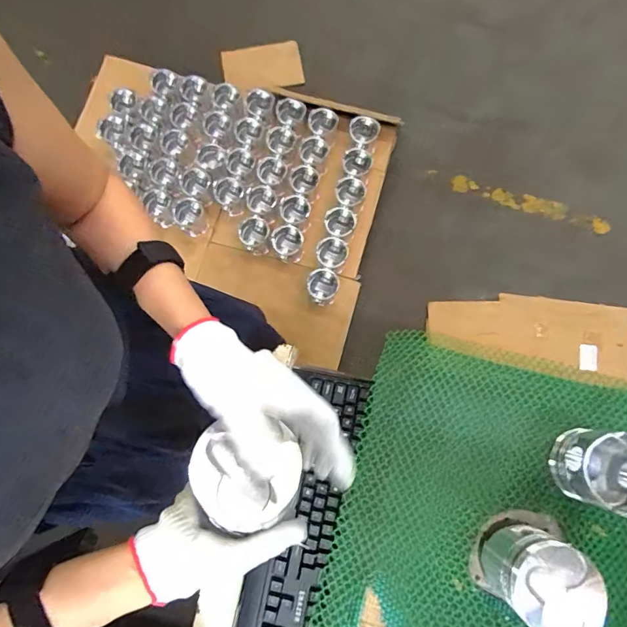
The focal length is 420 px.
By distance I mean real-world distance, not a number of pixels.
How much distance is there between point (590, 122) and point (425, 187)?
0.871 m

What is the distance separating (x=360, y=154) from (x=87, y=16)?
111.5 centimetres

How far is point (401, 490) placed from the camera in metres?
0.532

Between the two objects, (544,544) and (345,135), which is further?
(345,135)

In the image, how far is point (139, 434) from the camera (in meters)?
0.450

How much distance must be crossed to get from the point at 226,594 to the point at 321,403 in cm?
42.9

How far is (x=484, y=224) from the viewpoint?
1.496 metres

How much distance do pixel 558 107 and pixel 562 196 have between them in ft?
1.533

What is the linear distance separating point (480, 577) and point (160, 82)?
60.72 inches

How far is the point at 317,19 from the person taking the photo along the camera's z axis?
1.540 m

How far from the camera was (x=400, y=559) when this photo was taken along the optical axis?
51.5cm

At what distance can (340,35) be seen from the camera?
5.045 ft

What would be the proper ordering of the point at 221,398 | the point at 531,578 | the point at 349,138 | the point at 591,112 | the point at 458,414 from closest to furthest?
the point at 221,398 < the point at 531,578 < the point at 458,414 < the point at 349,138 < the point at 591,112

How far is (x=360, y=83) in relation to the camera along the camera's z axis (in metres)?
1.560

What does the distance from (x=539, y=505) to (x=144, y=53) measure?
6.120 feet

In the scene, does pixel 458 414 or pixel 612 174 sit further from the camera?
pixel 612 174

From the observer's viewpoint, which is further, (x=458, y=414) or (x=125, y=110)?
(x=125, y=110)

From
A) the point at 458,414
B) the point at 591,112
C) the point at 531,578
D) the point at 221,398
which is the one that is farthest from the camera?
the point at 591,112

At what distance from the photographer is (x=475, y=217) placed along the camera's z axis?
1.501 m

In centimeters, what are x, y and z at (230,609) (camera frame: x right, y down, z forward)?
(-11.9, 42.8, 59.0)

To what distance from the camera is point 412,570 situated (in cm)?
51.2

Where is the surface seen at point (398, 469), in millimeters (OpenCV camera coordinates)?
(111, 204, 537)

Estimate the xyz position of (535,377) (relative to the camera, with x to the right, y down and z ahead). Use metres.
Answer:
(0.306, 0.089, 0.574)
